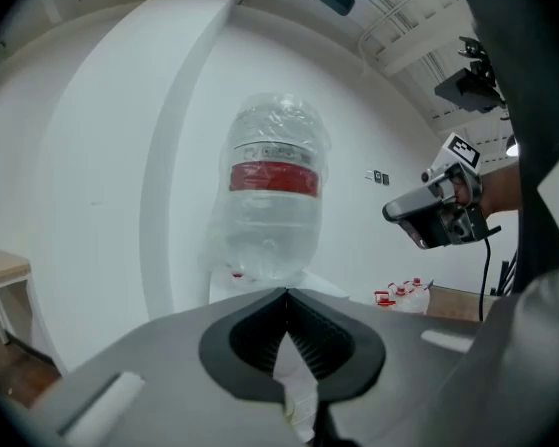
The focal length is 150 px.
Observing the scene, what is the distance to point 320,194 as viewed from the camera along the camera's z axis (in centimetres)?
35.6

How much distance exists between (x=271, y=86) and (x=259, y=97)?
69.4 centimetres

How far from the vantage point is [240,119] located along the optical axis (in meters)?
0.299

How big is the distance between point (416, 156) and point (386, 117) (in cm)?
71.3

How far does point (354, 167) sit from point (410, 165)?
1.063 m

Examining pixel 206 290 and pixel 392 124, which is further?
pixel 392 124

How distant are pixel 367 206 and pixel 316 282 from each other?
886 mm

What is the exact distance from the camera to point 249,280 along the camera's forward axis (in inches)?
11.76

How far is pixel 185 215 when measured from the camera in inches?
22.43

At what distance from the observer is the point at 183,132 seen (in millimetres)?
555

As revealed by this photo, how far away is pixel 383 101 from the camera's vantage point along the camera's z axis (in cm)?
118.3

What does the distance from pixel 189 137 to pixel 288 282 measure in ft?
2.343

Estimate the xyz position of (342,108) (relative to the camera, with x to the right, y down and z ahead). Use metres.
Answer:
(0.495, -0.914, 0.953)

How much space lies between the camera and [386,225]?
110.8cm

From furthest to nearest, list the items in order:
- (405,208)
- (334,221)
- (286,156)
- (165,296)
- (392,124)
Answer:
1. (392,124)
2. (334,221)
3. (165,296)
4. (286,156)
5. (405,208)

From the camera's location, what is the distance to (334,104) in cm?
92.2

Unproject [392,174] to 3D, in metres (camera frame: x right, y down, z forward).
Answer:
(1.067, -0.456, 1.172)

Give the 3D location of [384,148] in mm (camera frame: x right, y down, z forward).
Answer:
(988, -702, 1141)

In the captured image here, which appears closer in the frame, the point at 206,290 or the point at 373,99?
the point at 206,290

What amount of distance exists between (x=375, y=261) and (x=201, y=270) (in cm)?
118.1

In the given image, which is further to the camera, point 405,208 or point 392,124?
point 392,124

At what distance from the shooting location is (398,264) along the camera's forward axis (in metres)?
1.182

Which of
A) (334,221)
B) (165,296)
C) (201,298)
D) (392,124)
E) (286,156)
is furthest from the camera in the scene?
(392,124)
